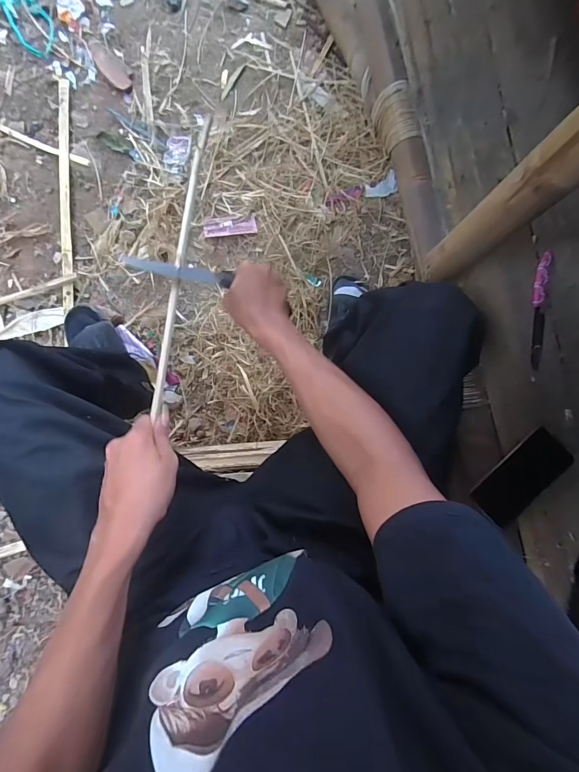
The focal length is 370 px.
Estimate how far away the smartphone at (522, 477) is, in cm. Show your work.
Edge pixels: (485, 514), (560, 441)
Actual span across the view: about 16.9 cm
Apparent span = sqrt((560 - 485)^2 + (514 - 441)^2) = 105 px
Depth = focal length * actual span / apparent span = 370 * 16.9 / 105 = 59.6 cm
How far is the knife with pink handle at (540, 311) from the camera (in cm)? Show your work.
Edge pixels: (546, 251), (531, 368)
Actual span across the view: about 19.5 cm
Apparent span = sqrt((546 - 531)^2 + (368 - 251)^2) = 118 px
Depth = focal length * actual span / apparent span = 370 * 19.5 / 118 = 61.1 cm
